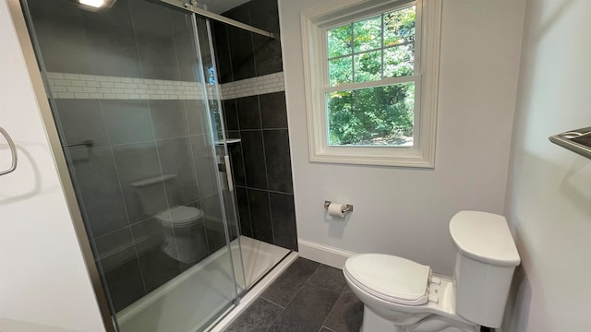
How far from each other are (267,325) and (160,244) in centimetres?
100

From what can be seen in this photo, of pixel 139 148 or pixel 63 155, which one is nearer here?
pixel 63 155

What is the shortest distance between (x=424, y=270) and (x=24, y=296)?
1708mm

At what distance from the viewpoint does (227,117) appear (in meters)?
2.37

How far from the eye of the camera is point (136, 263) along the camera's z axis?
166 centimetres

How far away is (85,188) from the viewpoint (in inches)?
49.9

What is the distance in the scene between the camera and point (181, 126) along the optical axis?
1728 mm

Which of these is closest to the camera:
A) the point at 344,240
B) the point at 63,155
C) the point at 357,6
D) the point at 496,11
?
the point at 63,155

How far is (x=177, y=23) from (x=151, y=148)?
867 mm

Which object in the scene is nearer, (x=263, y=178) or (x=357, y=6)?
(x=357, y=6)

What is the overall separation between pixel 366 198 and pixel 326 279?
74 cm

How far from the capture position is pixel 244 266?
6.98 feet

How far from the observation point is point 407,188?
158 cm

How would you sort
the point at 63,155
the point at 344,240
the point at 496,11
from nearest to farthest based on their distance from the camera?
1. the point at 63,155
2. the point at 496,11
3. the point at 344,240

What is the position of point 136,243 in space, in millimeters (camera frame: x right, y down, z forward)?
(-1150, 563, 1656)

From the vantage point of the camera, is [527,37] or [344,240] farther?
[344,240]

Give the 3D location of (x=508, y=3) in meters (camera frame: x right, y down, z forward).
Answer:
(1.03, -0.79, 1.12)

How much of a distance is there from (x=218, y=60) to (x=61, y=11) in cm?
121

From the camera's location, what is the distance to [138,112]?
5.15ft

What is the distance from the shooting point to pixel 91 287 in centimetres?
100

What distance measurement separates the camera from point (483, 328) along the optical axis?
54.8 inches

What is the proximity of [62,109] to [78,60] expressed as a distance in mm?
347

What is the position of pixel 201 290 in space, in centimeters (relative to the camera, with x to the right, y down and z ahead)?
(-72, 96, 176)
